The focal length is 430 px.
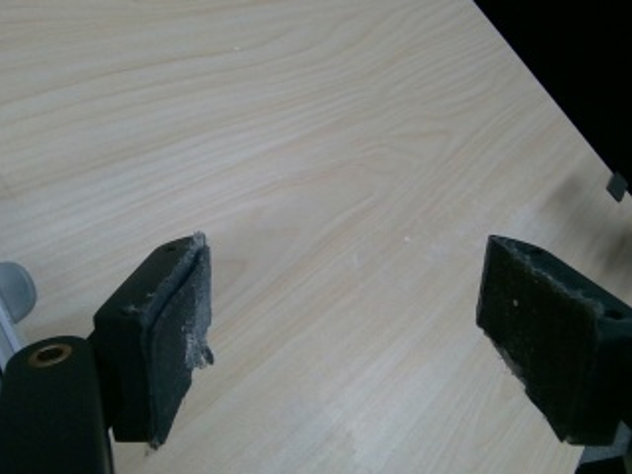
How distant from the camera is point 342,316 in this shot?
9.85 inches

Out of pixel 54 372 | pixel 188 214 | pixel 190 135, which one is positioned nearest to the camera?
pixel 54 372

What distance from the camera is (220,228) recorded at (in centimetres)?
23.7

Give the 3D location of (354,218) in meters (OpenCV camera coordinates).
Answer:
(0.025, -0.012, 0.286)

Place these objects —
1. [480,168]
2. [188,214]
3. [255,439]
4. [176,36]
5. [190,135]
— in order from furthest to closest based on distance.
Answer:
[480,168] → [176,36] → [190,135] → [188,214] → [255,439]

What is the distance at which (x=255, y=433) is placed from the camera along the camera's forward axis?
201mm

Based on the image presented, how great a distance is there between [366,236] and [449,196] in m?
0.10

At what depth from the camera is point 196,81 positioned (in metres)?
0.27

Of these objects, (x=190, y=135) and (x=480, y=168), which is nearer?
(x=190, y=135)

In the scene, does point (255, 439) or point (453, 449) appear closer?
point (255, 439)

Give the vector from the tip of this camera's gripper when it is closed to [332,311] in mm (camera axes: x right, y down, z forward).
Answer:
(2, 35, 135)

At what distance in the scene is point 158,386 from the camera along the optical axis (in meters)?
0.07

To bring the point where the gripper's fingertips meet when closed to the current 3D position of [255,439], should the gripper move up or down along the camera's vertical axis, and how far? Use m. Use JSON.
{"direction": "down", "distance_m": 0.087}

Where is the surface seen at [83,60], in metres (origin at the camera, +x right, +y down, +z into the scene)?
(-0.132, -0.100, 0.240)

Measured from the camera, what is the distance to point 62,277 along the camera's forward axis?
190 mm

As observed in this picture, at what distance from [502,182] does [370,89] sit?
14.5 cm

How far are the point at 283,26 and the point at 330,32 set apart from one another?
0.150 feet

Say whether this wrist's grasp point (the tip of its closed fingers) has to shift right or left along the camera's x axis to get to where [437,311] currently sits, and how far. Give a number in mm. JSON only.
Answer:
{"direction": "right", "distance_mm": 73}

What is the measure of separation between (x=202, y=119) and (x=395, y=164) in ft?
0.48

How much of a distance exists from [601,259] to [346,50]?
1.009 feet

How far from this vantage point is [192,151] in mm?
249

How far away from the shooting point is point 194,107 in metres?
0.26

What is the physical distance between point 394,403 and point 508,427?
9.0 cm

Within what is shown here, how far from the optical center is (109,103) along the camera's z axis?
236 mm

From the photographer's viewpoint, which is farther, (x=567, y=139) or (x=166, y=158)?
(x=567, y=139)

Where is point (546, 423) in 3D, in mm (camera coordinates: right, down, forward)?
(155, 126, 291)

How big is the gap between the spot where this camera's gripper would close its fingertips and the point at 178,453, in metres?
0.13
